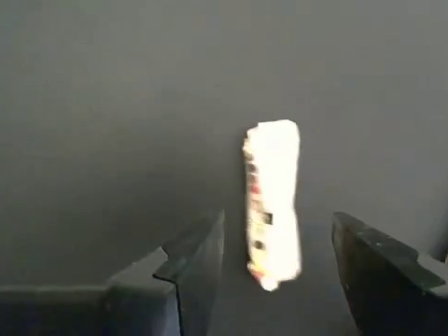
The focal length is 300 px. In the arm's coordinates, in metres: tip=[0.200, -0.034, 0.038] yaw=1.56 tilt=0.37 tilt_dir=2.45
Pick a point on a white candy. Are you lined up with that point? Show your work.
White candy: at (273, 205)
Where the gripper would land: (255, 201)
Gap right in the image ≈ 0.009 m
Gap up in the image ≈ -0.002 m
Image right, in the arm's axes = (cos(yaw), sin(yaw)) = (cos(1.56), sin(1.56)) = (0.011, 1.000)
Image up, in the arm's axes = (-sin(yaw), cos(yaw)) = (-1.000, 0.011)
Move = gap right * image right + gap up * image up = 0.009 * (0.011, 1.000) + (-0.002) * (-1.000, 0.011) = (0.002, 0.009) m
Goal = tip + move = (0.200, -0.034) + (0.002, 0.009) = (0.202, -0.025) m
Distance to move = sqrt(0.002^2 + 0.009^2) = 0.009 m
Lined up (within 0.02 m)? 0.009 < 0.02, so yes
